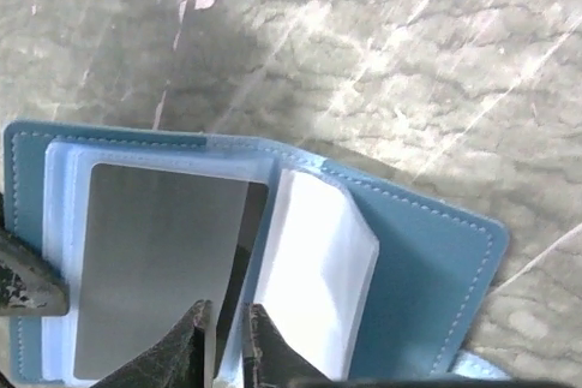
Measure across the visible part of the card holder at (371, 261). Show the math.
Real size ≈ 13.4 cm
Edge pixels: (41, 252), (489, 283)
Size in the image = √((489 − 41)² + (283 − 252)²) = 449 px
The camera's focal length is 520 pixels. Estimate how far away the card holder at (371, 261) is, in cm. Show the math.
Depth = focal length × real size ÷ size in the image = 520 × 13.4 ÷ 449 = 15.5 cm
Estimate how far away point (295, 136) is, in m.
0.177
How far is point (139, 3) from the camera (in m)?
0.206
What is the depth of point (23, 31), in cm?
25.3
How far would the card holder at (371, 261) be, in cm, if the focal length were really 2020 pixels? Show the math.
Depth = focal length × real size ÷ size in the image = 2020 × 13.4 ÷ 449 = 60.3 cm
